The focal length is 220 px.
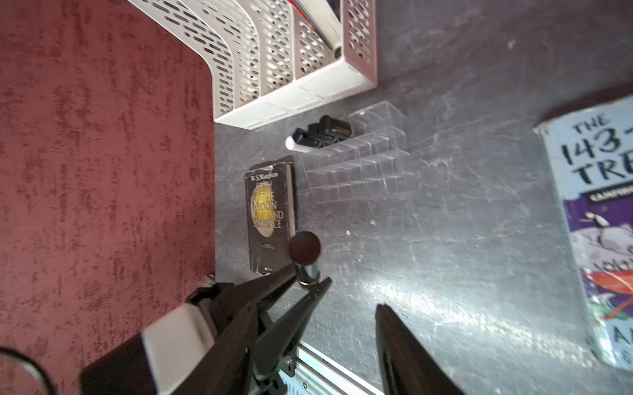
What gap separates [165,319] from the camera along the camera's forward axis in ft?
0.34

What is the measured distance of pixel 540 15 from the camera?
21.4 cm

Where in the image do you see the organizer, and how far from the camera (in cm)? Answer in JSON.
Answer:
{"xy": [360, 167], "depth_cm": 34.5}

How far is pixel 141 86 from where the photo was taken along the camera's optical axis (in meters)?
0.57

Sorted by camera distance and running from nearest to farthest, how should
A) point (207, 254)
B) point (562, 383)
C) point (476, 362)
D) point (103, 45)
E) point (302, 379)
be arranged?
point (562, 383), point (476, 362), point (302, 379), point (103, 45), point (207, 254)

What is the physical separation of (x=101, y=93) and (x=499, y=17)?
742 mm

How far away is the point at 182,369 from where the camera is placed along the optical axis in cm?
9.4

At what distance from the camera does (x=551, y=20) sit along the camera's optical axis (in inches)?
8.24

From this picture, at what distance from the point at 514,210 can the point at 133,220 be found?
74.9cm

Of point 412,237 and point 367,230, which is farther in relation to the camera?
point 367,230

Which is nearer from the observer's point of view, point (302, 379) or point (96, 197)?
point (302, 379)

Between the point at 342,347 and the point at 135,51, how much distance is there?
78.1 cm

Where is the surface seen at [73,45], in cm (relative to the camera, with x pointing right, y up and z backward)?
(-51.4, 29.6, -47.5)

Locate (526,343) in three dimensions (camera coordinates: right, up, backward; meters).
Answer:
(0.220, -0.144, -0.228)

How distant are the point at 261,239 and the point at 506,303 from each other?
0.41m

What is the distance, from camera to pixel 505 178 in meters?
0.23

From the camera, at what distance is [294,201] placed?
1.435ft

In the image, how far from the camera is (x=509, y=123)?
9.09 inches

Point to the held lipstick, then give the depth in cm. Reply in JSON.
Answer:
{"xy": [304, 251], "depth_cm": 12.8}
